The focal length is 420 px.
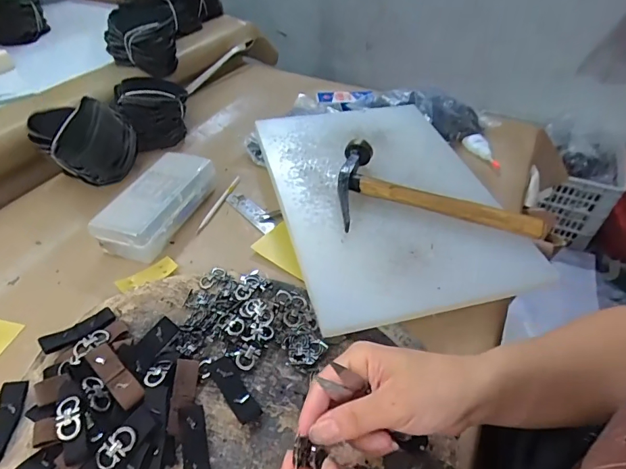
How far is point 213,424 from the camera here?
0.337 m

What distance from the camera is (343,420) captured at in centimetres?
26.9

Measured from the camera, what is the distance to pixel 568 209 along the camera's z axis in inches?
56.62

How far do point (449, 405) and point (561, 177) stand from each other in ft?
2.301

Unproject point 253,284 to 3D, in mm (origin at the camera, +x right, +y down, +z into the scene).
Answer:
(-61, 52, 433)

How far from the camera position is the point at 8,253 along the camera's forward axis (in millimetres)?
499

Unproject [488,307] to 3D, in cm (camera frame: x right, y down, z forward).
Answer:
(17.9, 7.4, 43.2)

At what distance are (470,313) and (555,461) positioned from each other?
0.466 feet

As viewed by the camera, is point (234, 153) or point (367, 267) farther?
point (234, 153)

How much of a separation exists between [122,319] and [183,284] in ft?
0.222

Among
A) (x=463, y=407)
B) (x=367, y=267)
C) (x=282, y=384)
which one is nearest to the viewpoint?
(x=463, y=407)

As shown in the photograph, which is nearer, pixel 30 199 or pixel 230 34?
pixel 30 199

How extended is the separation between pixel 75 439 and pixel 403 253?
0.329 m

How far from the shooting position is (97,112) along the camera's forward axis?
1.808ft

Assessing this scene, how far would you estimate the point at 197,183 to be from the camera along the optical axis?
55.3 cm

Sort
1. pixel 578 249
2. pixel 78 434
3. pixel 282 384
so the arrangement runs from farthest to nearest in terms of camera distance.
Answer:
pixel 578 249 → pixel 282 384 → pixel 78 434

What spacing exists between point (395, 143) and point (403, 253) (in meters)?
0.231

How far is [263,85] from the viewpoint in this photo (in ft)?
3.125

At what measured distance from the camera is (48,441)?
0.306 meters

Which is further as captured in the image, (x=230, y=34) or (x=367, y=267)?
(x=230, y=34)

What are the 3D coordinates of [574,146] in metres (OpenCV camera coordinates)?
(0.932, -0.312, 1.507)

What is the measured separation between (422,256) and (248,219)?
0.230 metres

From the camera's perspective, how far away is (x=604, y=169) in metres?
1.503
